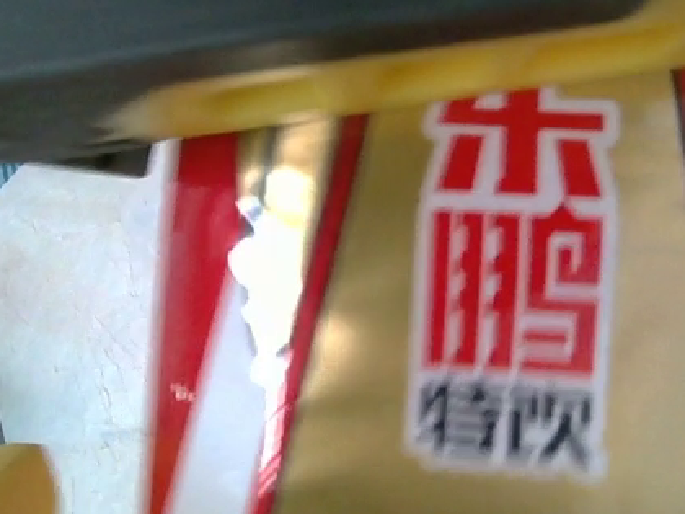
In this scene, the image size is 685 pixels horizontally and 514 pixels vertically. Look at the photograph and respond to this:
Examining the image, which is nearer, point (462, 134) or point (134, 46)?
point (134, 46)

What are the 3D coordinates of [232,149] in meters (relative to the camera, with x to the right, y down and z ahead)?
(-0.011, -0.011, 0.063)

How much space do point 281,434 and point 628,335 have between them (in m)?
0.034

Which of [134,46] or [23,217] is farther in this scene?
[23,217]

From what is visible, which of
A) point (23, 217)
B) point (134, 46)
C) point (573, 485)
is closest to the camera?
point (134, 46)

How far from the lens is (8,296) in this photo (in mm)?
505

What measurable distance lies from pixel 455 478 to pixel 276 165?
0.034 metres

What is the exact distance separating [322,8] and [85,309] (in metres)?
0.448

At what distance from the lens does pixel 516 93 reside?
5.9 cm

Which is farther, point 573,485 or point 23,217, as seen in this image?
point 23,217

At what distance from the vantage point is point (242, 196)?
0.063 m

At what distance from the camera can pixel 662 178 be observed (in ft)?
0.189

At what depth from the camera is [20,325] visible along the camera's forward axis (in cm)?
47.8

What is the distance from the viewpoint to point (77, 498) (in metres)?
0.370

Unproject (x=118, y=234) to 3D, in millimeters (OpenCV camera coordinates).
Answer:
(-162, -17, 463)

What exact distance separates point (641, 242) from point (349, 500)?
0.118 ft

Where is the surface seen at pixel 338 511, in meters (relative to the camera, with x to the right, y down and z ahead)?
(0.000, 0.024, 0.061)

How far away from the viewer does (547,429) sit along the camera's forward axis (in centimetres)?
5.8

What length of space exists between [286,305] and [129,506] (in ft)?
1.088

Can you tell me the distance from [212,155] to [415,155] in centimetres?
2.0

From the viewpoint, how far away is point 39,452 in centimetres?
9.3

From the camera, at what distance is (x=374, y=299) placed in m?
0.060

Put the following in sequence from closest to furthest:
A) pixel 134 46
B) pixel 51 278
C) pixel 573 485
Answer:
pixel 134 46, pixel 573 485, pixel 51 278
